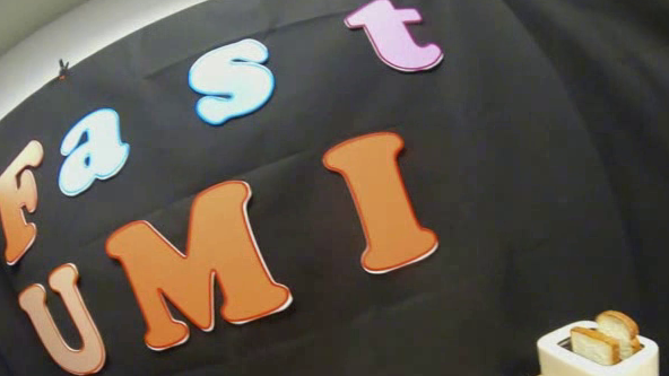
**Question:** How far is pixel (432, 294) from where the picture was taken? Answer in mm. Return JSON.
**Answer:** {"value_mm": 629}

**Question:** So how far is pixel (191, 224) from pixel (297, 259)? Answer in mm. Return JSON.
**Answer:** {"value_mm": 229}

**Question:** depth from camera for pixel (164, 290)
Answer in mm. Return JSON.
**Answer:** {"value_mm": 648}

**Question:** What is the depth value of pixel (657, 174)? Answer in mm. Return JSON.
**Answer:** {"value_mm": 539}

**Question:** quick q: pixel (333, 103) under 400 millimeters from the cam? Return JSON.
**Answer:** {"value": false}

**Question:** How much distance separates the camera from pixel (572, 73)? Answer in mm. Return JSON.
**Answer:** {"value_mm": 708}

